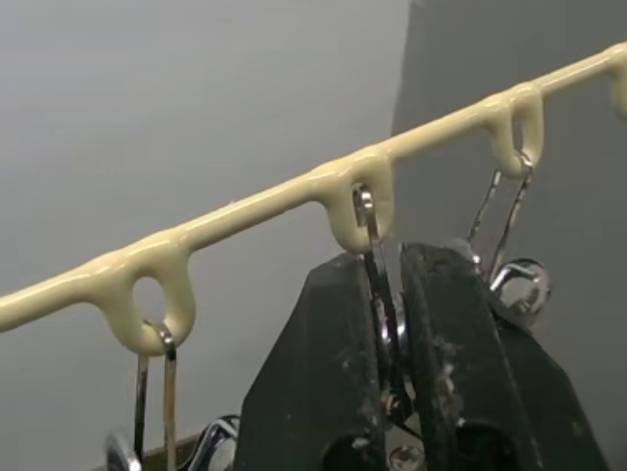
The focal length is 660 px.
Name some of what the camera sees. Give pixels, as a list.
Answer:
- small metal clips (376, 310)

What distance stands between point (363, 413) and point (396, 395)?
0.075 feet

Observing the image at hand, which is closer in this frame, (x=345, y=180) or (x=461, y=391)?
(x=461, y=391)

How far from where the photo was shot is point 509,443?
0.063 metres

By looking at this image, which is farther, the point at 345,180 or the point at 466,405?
the point at 345,180

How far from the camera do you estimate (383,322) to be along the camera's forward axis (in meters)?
0.089

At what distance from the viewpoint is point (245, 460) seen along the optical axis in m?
0.066

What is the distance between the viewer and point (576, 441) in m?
0.064

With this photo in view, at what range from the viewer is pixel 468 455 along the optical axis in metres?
0.064

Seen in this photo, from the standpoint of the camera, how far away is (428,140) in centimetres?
11.1

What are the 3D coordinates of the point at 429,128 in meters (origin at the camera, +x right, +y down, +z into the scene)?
(0.020, -0.019, 0.112)

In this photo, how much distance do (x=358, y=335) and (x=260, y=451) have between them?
0.019 m

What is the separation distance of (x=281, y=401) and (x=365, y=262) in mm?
32

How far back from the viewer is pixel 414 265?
0.091 meters

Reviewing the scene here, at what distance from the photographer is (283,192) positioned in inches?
3.92

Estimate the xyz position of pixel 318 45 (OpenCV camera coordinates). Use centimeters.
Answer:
(0.9, -26.4, 90.0)
